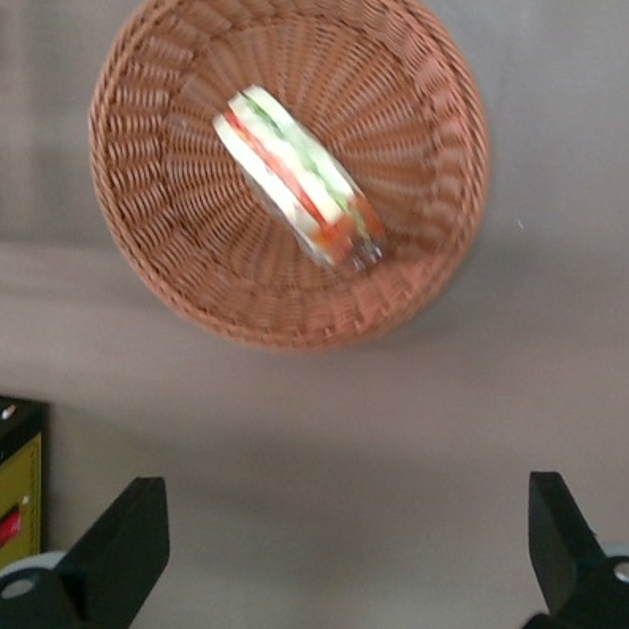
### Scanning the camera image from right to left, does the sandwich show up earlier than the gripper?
No.

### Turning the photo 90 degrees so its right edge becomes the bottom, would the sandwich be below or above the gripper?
Above.

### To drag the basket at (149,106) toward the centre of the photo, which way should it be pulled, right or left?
Right.

